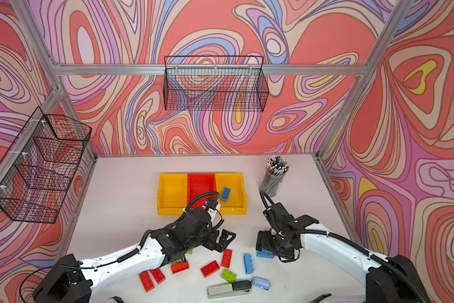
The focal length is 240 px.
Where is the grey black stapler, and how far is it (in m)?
(234, 288), 0.775 m
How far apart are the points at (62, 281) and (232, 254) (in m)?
0.592
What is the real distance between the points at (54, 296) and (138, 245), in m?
0.179
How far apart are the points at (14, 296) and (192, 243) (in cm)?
57.7
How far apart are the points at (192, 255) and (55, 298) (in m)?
0.528
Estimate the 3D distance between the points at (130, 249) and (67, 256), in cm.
12.2
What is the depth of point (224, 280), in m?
0.836
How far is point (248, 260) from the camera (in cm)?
85.9
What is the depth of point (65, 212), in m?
1.026
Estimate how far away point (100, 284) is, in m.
0.447
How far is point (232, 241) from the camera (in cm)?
76.5
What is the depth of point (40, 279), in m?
0.855
